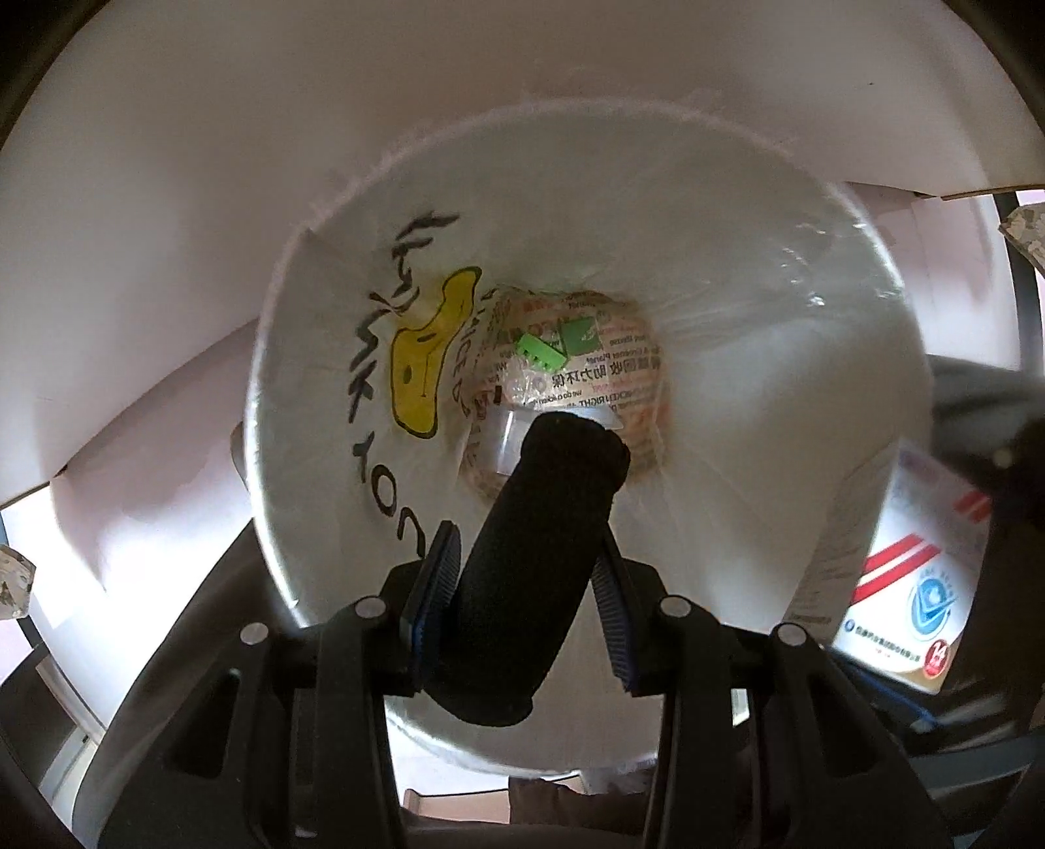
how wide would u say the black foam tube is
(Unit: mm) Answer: 31
